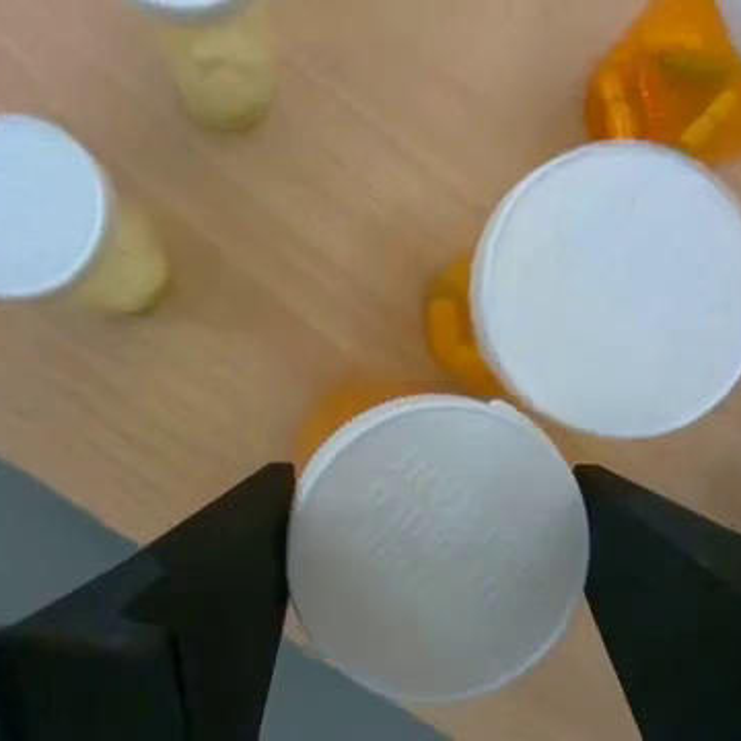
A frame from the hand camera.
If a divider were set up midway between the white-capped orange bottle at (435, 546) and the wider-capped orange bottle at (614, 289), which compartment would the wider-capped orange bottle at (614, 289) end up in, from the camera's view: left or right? right
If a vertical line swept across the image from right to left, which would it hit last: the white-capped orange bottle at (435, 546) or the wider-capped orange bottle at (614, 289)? the white-capped orange bottle
